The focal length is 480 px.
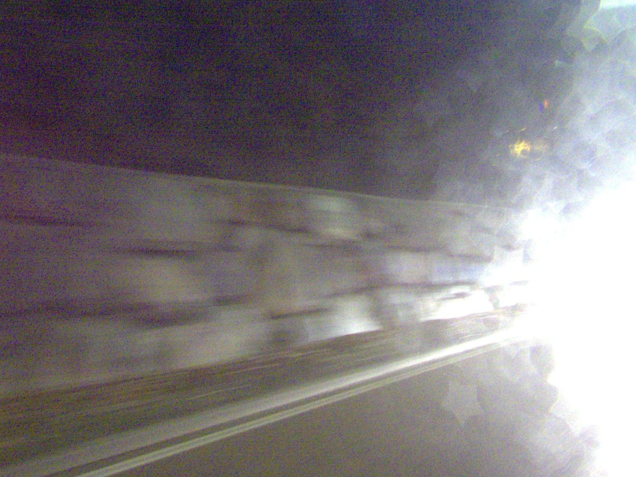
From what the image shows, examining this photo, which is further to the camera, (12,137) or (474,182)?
(474,182)

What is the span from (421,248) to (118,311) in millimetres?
5723

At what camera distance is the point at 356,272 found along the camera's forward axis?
7.40m

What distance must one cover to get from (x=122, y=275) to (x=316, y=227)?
9.93ft

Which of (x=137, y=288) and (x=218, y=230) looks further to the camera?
(x=218, y=230)

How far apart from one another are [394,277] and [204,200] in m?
3.78

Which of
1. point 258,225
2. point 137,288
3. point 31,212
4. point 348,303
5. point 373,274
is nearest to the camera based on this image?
point 31,212

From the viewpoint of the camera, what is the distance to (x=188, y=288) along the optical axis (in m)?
5.19

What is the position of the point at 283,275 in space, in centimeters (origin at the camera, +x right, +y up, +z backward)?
(-46, -47, -620)

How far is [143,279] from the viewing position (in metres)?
4.76

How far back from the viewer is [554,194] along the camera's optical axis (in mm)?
25599

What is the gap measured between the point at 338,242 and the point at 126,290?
11.5 ft

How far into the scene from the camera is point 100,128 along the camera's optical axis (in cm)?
838

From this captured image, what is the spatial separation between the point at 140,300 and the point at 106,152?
14.5 feet

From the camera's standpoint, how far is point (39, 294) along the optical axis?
13.4ft

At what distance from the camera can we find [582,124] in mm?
21072

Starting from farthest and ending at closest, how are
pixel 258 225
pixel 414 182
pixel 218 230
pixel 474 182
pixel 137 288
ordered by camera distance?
pixel 474 182
pixel 414 182
pixel 258 225
pixel 218 230
pixel 137 288

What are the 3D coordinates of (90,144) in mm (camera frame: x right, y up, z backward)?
(-3984, 1580, -8072)

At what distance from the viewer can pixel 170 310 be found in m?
4.92

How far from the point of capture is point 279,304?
20.0 feet

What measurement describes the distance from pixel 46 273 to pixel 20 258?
24 centimetres

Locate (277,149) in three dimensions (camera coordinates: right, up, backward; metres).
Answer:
(-1.09, 2.31, -12.77)
